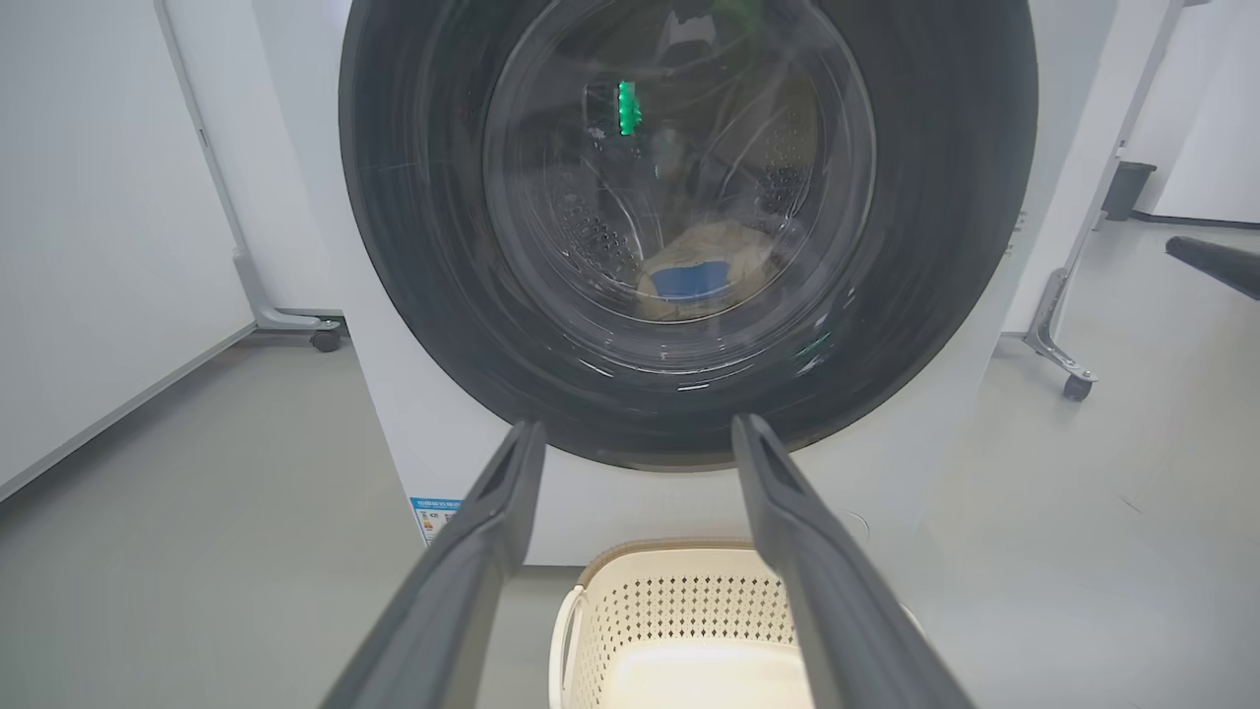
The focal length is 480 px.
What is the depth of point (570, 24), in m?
0.32
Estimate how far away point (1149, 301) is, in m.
1.48
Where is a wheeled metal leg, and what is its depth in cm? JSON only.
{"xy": [1039, 341], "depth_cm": 106.7}
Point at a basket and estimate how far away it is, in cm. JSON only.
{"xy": [675, 633], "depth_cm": 51.3}
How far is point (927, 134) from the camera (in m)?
0.31
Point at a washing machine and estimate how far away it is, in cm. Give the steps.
Pixel: (706, 185)
Endpoints: (338, 282), (1015, 282)
Size in the image = 1015 - 338 = 677 px
Physical size ≈ 56.5 cm
Distance = focal length * physical size / size in the image = 480 * 56.5 / 677 = 40.1 cm
